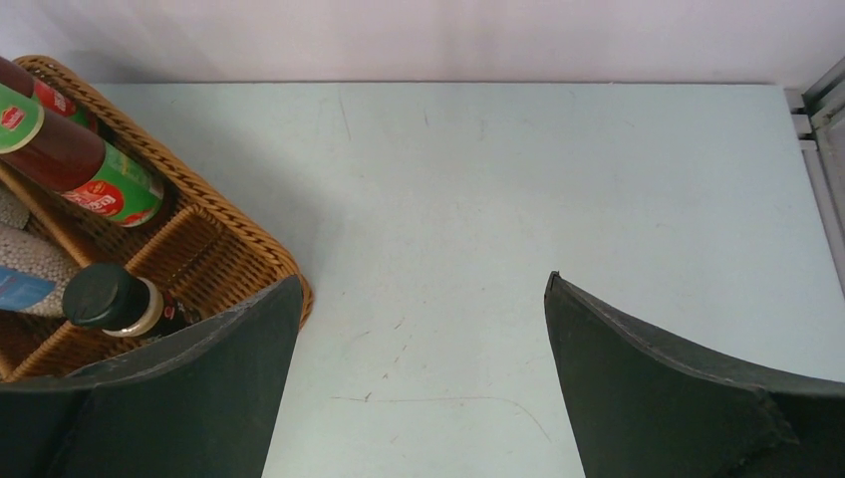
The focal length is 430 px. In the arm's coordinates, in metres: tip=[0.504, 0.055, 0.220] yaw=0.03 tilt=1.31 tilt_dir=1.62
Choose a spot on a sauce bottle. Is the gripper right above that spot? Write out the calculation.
Sauce bottle: at (63, 156)
Spot straight below the gripper: (446, 365)
Error right in the picture: about -0.260 m
Error up in the picture: about 0.130 m
Picture right, in the arm's axes = (cos(yaw), sin(yaw)) = (cos(0.03), sin(0.03)) = (1.000, 0.030)
Picture up, in the arm's axes = (-sin(yaw), cos(yaw)) = (-0.030, 1.000)
Move = error right * picture right + error up * picture up = -0.260 * (1.000, 0.030) + 0.130 * (-0.030, 1.000) = (-0.264, 0.122) m
Target = tip + move = (0.504, 0.055) + (-0.264, 0.122) = (0.240, 0.177) m
Distance to move = sqrt((-0.264)^2 + 0.122^2) = 0.291 m
Lined up (within 0.02 m)? 0.291 >= 0.02, so no
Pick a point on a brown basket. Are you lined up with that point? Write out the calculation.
Brown basket: at (209, 256)
Spot straight below the gripper: (446, 365)
Error right in the picture: about -0.208 m
Error up in the picture: about 0.096 m
Picture right, in the arm's axes = (cos(yaw), sin(yaw)) = (cos(0.03), sin(0.03)) = (1.000, 0.030)
Picture up, in the arm's axes = (-sin(yaw), cos(yaw)) = (-0.030, 1.000)
Move = error right * picture right + error up * picture up = -0.208 * (1.000, 0.030) + 0.096 * (-0.030, 1.000) = (-0.211, 0.090) m
Target = tip + move = (0.504, 0.055) + (-0.211, 0.090) = (0.293, 0.145) m
Distance to move = sqrt((-0.211)^2 + 0.090^2) = 0.229 m
Lined up (within 0.02 m)? 0.229 >= 0.02, so no
